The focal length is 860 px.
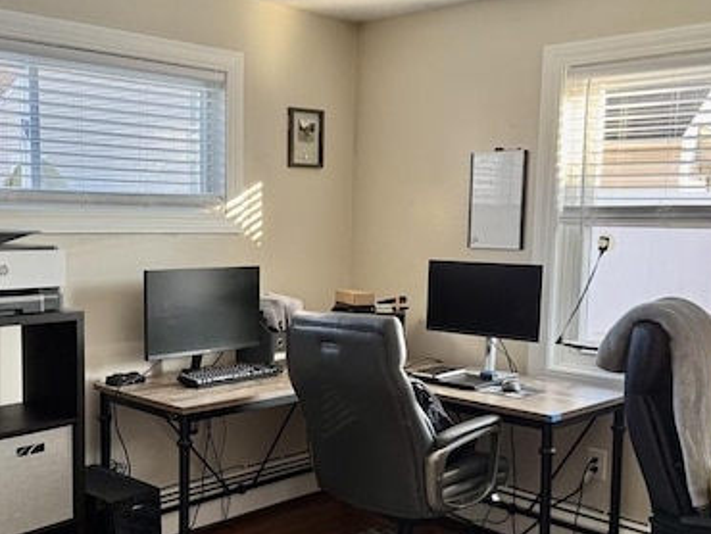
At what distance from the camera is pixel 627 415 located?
2.35 m

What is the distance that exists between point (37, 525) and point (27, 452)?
0.25m

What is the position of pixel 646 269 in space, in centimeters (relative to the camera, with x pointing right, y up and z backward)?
(113, -1, -344)

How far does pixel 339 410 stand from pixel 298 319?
34cm

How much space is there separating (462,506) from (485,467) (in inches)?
8.3

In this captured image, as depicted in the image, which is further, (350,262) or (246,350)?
(350,262)

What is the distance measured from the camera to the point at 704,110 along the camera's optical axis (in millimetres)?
3293

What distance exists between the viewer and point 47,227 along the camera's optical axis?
3.13 metres

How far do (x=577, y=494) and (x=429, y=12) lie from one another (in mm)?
2227

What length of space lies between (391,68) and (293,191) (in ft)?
2.52

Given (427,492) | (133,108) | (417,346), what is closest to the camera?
(427,492)

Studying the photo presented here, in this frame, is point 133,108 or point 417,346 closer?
point 133,108

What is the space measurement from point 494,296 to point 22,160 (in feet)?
6.30

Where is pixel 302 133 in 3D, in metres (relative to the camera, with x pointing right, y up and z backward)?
(-0.25, 0.63, -4.06)

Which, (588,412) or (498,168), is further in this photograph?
(498,168)

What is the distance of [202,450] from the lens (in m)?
3.72

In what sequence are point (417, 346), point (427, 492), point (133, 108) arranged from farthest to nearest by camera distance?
point (417, 346) > point (133, 108) > point (427, 492)

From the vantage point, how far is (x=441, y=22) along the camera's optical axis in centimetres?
399

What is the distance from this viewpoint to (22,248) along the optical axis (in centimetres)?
270

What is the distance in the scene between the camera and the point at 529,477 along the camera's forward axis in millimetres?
3783

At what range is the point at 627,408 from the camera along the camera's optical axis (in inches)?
92.1

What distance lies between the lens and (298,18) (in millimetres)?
4021

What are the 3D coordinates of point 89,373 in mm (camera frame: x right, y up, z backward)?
(-1045, -418, -3292)
